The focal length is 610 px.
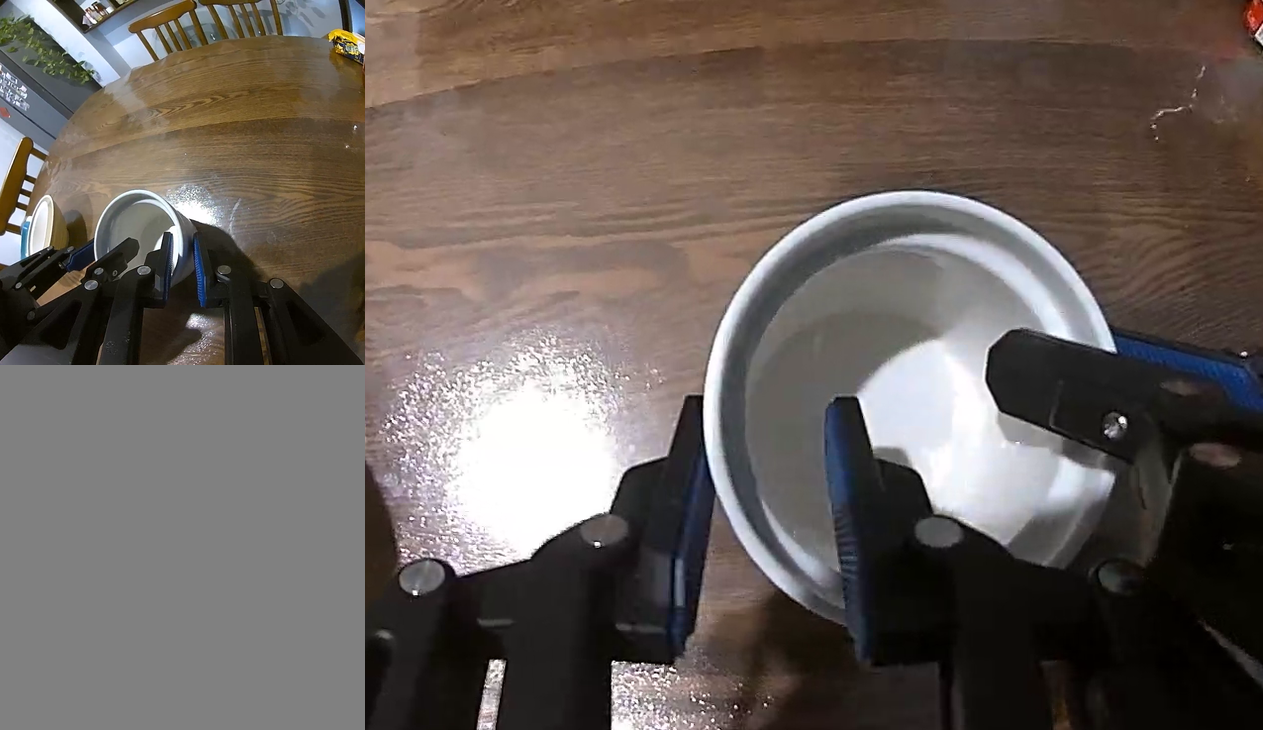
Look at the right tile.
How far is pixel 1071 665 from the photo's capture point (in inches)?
2.79

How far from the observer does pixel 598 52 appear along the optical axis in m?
0.215

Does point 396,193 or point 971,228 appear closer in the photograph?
point 971,228

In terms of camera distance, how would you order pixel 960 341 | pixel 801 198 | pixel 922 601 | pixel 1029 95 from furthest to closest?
pixel 1029 95, pixel 801 198, pixel 960 341, pixel 922 601

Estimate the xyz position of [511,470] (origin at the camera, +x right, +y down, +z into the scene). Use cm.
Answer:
(-8.8, 3.4, 16.3)

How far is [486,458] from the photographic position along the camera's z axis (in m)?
0.163

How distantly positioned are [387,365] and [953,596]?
7.37 inches

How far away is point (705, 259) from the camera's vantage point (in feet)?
0.620

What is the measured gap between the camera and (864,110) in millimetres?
213

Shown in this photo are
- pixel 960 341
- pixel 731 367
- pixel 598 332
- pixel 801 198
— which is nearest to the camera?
pixel 731 367

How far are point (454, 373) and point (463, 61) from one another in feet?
0.481

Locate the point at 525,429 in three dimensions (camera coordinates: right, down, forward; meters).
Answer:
(-0.085, 0.022, 0.167)

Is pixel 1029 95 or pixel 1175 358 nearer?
pixel 1175 358

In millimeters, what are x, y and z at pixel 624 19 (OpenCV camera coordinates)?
(-82, -147, 222)

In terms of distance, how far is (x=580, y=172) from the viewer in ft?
0.642

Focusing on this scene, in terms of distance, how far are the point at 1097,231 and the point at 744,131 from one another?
136 mm

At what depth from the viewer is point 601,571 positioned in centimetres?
7.5

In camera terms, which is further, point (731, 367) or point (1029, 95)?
point (1029, 95)

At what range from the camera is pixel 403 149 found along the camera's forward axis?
0.636 feet

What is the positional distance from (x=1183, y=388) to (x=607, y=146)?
19.5cm

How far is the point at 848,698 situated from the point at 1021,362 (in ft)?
0.340

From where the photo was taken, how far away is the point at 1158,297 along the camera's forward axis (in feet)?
0.649

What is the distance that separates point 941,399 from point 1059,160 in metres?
0.126
